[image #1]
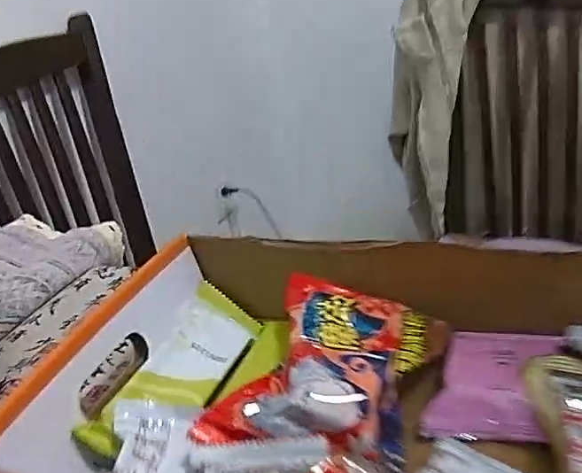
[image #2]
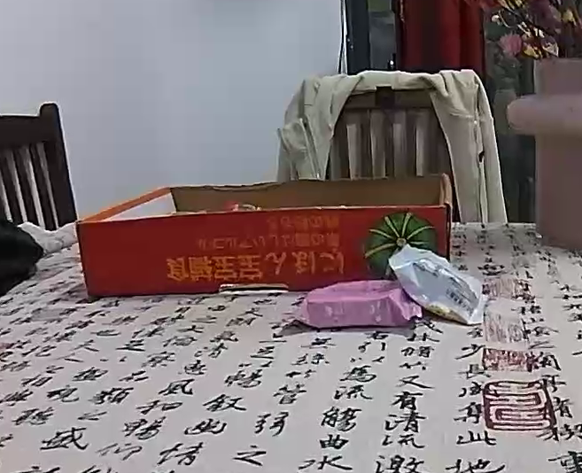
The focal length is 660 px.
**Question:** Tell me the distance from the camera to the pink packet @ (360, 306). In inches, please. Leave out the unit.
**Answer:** 17.1

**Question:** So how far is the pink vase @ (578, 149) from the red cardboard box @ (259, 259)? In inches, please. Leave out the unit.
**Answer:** 13.6

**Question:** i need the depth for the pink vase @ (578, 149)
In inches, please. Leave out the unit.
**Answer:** 24.6

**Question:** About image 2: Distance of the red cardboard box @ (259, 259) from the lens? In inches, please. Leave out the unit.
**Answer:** 21.2

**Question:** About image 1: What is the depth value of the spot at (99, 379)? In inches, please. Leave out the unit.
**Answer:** 13.3

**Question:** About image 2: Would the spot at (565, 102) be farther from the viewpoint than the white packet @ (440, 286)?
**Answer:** yes

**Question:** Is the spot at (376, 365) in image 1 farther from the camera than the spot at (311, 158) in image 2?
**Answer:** no

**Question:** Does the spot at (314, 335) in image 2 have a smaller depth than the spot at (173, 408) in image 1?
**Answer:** no

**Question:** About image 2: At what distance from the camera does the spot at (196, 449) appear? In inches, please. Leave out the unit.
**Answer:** 11.5

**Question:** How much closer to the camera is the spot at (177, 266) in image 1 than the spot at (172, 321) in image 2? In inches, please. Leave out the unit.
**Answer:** 3.0

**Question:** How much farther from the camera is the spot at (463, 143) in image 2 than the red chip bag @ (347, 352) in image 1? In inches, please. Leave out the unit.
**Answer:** 44.0

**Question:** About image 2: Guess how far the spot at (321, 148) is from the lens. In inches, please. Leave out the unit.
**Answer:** 60.8

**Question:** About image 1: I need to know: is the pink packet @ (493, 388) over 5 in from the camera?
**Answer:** yes

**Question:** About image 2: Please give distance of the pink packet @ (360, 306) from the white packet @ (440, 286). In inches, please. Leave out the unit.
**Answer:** 2.3

